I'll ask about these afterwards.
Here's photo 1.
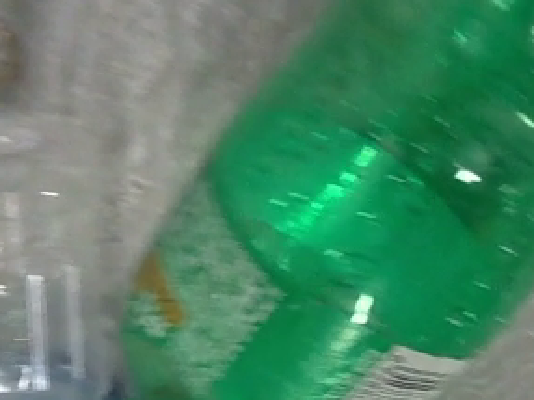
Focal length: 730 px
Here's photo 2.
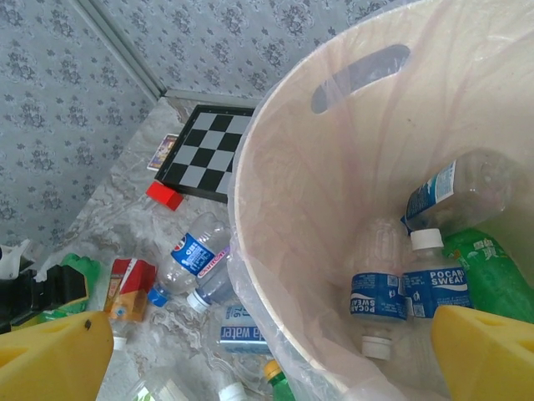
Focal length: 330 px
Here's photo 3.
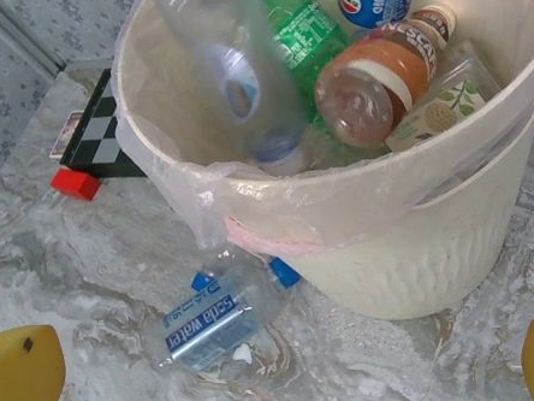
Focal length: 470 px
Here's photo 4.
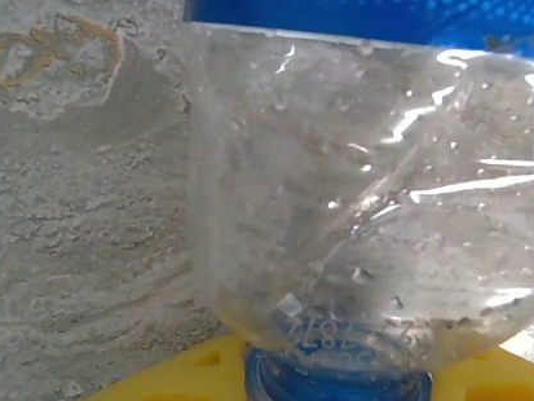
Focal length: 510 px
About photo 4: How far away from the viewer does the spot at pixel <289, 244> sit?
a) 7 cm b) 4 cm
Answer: a
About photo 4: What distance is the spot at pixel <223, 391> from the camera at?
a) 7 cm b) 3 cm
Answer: a
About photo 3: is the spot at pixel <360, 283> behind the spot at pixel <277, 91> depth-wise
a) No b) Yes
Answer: b
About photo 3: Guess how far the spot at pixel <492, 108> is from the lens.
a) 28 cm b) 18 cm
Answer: b
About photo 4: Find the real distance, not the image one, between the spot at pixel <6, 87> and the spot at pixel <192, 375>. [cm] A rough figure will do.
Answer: 6 cm
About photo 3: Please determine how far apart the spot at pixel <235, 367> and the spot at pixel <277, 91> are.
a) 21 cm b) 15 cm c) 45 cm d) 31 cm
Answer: d
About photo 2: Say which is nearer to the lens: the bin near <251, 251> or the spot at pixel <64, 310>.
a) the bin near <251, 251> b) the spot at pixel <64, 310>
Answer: a
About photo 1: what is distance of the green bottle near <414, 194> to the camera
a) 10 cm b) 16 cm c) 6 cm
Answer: a
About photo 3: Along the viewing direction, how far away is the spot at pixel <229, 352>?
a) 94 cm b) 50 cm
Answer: b
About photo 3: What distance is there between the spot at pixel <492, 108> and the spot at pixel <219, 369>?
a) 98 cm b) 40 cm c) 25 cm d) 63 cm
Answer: b
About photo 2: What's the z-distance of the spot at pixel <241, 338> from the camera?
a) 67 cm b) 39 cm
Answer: b
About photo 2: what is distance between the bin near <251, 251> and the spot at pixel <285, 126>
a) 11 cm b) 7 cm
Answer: a
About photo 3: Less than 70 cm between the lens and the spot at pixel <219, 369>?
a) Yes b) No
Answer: a
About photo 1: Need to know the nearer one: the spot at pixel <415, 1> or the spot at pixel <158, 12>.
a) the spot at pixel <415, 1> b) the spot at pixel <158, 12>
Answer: a
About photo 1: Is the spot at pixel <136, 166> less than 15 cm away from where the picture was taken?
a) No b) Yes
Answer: a
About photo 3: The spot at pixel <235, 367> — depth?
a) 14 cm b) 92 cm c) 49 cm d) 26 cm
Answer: c
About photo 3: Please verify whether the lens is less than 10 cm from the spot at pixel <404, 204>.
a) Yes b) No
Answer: b
